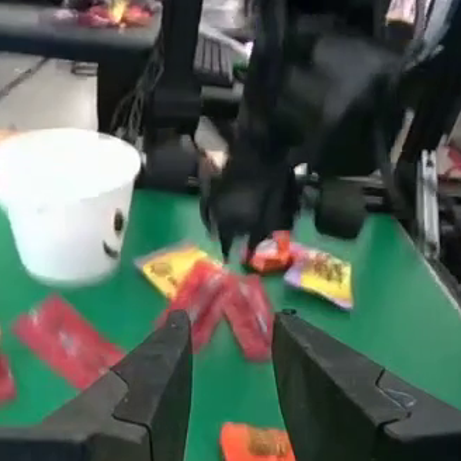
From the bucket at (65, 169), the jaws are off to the right as seen in the photo.
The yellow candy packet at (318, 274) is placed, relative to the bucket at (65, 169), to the right in this shot.
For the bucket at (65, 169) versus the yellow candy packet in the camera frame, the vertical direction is up.
